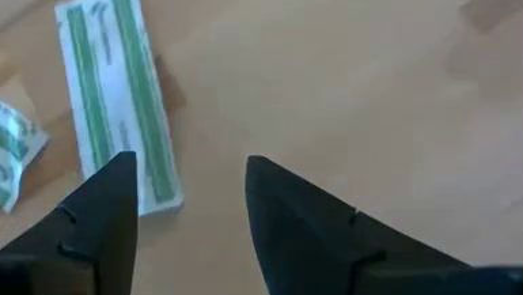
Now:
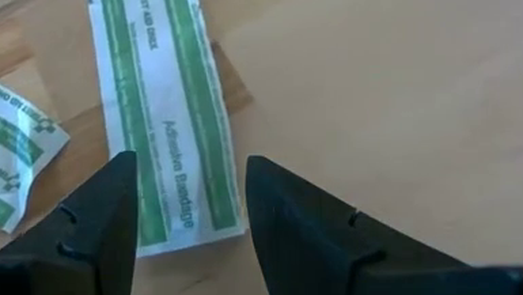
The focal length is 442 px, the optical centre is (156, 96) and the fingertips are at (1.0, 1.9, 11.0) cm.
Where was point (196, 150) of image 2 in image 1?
[141, 143]
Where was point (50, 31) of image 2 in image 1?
[30, 51]
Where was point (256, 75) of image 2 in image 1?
[192, 80]
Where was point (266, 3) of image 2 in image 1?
[198, 21]
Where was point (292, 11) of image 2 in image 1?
[219, 27]
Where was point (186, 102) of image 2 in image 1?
[134, 107]
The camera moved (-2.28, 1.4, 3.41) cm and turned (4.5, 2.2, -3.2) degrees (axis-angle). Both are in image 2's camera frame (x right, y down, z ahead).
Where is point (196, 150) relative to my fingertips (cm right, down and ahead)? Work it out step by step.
Match in image 1: (141, 143)
Lens distortion: small
Corrected for the turn = (141, 143) rotated by (-4.5, -2.2, 3.2) degrees = (120, 177)
Parallax in x = 120 - 196 = -76 px
Pixels from centre = 120 - 156 = -36 px
Depth = (focal length * move right - pixels from centre * move ahead) / parallax = (442 * (-2.28) - (-36) * 3.41) / (-76) = (-1007.76 - (-122.76)) / (-76) = -885 / (-76) = 11.6 cm
Right of the camera = (x - centre x) * depth / focal length = (196 - 156) * 11.6 / 442 = 1.0 cm
Down from the camera = (y - centre y) * depth / focal length = (150 - 96) * 11.6 / 442 = 1.4 cm
From the fingertips = (right, down, depth) - fingertips = (1.0, 1.4, 11.6) - (1.0, 1.9, 11.0) = (0.0, -0.5, 0.6) cm
Between the fingers? maybe
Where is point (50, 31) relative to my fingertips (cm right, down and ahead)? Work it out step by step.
Match in image 1: (30, 51)
Lens distortion: small
Corrected for the turn = (30, 51) rotated by (-4.5, -2.2, 3.2) degrees = (14, 78)
Parallax in y = 78 - 31 = 47 px
Pixels from centre = 78 - 96 = -18 px
Depth = (focal length * move down - pixels from centre * move ahead) / parallax = (442 * 1.4 - (-18) * 3.41) / 47 = (618.8 - (-61.38)) / 47 = 680.18 / 47 = 14.5 cm
Right of the camera = (x - centre x) * depth / focal length = (50 - 156) * 14.5 / 442 = -3.5 cm
Down from the camera = (y - centre y) * depth / focal length = (31 - 96) * 14.5 / 442 = -2.1 cm
From the fingertips = (right, down, depth) - fingertips = (-3.5, -2.1, 14.5) - (1.0, 1.9, 11.0) = (-4.5, -4.0, 3.5) cm
Between the fingers? no
